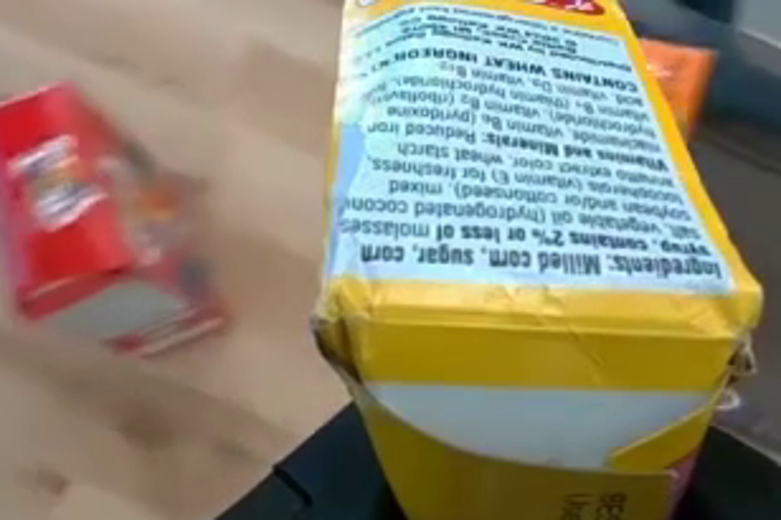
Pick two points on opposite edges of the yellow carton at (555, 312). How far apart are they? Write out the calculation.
Physical size ≈ 3.4 cm
Edges: (315, 312), (759, 312)
Size in the image = 759 - 315 = 444 px
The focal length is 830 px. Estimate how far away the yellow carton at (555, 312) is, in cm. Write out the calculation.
Distance = focal length · physical size / size in the image = 830 · 3.4 / 444 = 6.4 cm
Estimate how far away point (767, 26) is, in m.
1.15
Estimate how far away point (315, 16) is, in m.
0.41
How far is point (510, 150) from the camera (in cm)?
7.7
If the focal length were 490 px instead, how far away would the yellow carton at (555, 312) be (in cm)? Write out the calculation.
Distance = focal length · physical size / size in the image = 490 · 3.4 / 444 = 3.8 cm
